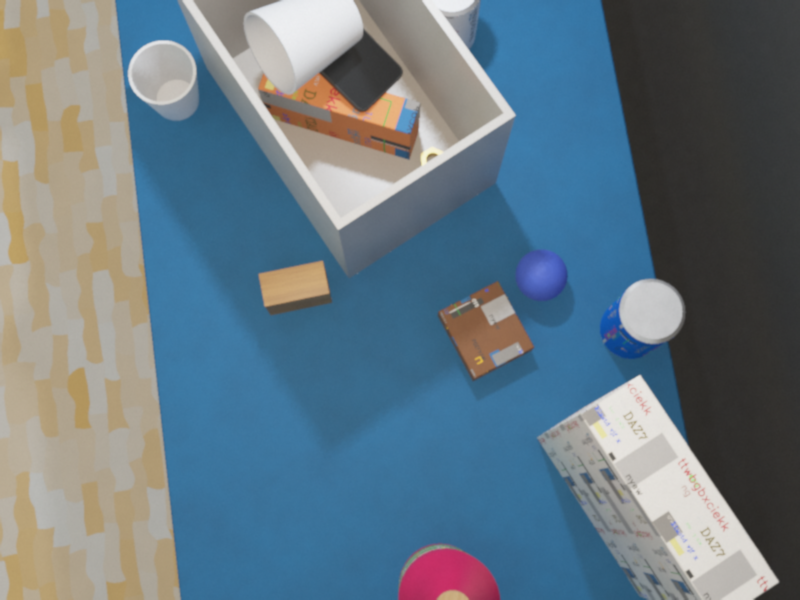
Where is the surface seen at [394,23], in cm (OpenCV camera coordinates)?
(-0.6, -30.3, 122.5)

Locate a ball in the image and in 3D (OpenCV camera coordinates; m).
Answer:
(541, 275), at (0.151, -0.026, 1.194)

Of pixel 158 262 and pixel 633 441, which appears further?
pixel 158 262

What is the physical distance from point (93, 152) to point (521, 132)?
93.7 cm

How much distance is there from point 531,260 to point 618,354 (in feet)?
0.47

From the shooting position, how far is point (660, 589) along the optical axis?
1047mm

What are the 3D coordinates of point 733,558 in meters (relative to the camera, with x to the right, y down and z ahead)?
(0.269, 0.209, 0.902)

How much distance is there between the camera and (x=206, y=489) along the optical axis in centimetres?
120.8

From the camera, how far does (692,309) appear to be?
59.85 inches

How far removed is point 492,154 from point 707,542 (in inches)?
17.50

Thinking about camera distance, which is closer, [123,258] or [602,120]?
[602,120]

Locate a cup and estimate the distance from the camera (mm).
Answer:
[301, 37], 1094 mm

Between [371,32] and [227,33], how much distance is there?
0.17 metres

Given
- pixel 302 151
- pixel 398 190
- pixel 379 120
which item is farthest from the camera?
pixel 302 151

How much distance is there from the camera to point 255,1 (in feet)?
3.96

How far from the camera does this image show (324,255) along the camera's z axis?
1.26 m

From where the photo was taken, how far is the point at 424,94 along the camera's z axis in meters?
1.29

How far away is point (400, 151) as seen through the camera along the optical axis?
125.3 centimetres

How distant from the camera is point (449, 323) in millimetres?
1213
